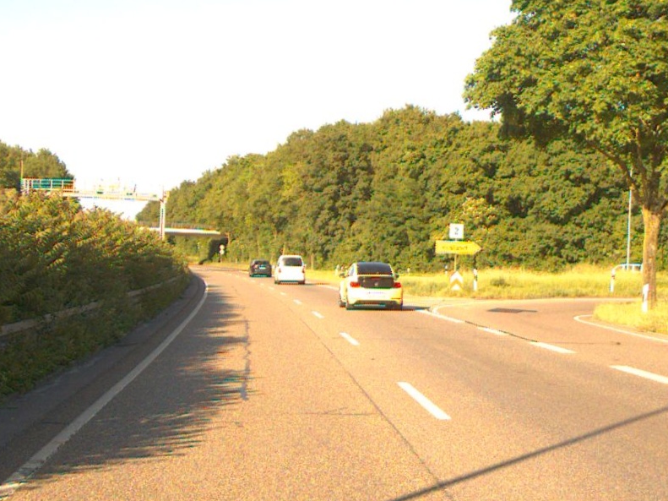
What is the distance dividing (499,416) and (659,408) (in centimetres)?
205

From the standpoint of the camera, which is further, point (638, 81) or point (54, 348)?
point (638, 81)

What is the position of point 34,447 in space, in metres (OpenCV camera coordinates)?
(-2.48, 1.56, 11.28)

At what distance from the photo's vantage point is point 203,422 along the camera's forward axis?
13195 millimetres

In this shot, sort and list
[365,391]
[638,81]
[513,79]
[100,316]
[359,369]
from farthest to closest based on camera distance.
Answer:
1. [513,79]
2. [638,81]
3. [100,316]
4. [359,369]
5. [365,391]

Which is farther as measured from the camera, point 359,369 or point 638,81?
point 638,81

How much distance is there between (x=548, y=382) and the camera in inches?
717

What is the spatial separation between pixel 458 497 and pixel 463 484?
1.83 ft

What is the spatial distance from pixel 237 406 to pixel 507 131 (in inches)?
1353

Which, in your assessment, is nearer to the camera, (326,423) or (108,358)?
(326,423)

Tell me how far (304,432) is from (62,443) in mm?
2239

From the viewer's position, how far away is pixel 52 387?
55.4 ft

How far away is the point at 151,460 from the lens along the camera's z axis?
1064 centimetres

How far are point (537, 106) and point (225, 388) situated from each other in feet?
92.2

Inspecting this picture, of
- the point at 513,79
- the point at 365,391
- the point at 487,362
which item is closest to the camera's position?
the point at 365,391

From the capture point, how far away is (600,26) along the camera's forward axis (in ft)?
140

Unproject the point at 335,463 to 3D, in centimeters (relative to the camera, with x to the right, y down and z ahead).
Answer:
(1, 157, 1056)

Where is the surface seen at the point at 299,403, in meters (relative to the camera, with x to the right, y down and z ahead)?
(-0.39, 1.62, 15.21)

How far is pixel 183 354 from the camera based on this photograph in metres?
23.0

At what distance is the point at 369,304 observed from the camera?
42221mm

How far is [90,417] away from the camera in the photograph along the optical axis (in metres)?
13.5

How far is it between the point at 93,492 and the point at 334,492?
5.34 feet

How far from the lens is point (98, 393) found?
15988 millimetres
